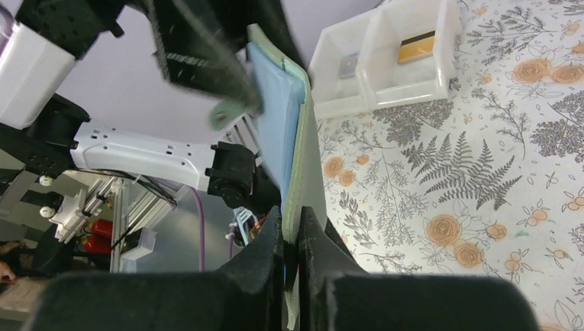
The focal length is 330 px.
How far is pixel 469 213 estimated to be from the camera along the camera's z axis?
0.384 m

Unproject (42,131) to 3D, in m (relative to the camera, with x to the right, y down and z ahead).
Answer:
(-0.328, -0.045, 0.432)

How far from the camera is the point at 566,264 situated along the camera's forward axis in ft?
1.000

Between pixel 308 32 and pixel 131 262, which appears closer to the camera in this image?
pixel 308 32

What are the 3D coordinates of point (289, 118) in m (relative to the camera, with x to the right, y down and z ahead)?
(-0.001, -0.019, 0.138)

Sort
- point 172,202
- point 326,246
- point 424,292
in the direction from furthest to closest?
point 172,202 → point 326,246 → point 424,292

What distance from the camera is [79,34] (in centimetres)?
29.6

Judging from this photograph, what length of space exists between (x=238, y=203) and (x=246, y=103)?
0.357 meters

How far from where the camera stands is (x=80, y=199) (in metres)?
1.268

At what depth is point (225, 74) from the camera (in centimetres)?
20.7

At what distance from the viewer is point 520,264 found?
12.91 inches

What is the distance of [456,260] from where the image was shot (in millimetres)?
368

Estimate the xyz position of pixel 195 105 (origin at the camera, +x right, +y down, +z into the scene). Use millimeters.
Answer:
(-228, -141, 786)

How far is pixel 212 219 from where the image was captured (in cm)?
71.3

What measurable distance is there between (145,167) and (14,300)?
2.098 m

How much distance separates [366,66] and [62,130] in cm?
44.1

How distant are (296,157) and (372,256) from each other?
35.5cm

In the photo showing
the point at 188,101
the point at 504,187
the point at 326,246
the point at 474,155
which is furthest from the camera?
the point at 188,101

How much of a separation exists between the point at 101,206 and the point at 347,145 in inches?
43.02

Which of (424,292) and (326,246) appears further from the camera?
(326,246)

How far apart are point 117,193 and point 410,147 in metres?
1.066

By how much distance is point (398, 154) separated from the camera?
48.8 centimetres

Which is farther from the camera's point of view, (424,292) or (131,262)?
(131,262)
